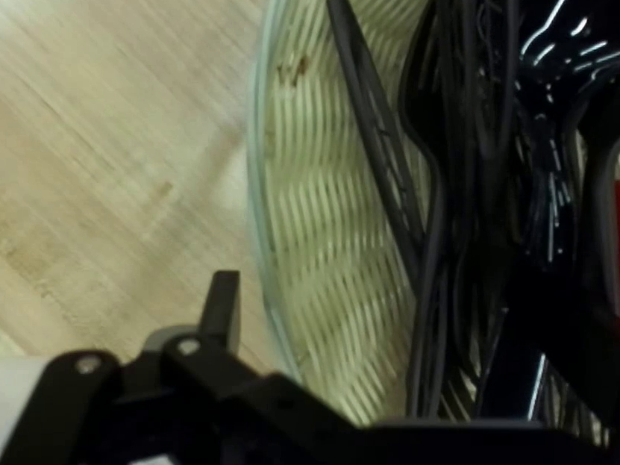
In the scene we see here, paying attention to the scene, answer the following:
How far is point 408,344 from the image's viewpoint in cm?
21.3

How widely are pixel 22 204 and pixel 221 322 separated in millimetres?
145

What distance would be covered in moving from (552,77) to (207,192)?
126mm

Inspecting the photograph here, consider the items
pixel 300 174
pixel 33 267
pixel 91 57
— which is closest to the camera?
pixel 300 174

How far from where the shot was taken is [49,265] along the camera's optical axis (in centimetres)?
22.9

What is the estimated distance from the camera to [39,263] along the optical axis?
22.9 cm

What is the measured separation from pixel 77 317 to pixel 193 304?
0.174 ft

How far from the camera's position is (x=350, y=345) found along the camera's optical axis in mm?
206

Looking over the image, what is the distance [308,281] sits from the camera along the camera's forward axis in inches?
7.65

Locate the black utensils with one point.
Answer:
[553,214]

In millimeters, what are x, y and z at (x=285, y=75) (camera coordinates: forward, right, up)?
(179, -8, 51)

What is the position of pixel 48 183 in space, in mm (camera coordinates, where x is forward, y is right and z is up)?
(222, -108, 20)

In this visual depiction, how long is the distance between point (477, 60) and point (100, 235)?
0.158 meters

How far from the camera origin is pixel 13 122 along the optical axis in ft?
0.717

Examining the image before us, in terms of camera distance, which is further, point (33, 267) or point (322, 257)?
point (33, 267)

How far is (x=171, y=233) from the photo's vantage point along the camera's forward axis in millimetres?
219

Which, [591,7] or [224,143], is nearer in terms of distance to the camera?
[591,7]

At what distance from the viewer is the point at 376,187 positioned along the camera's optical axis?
201mm
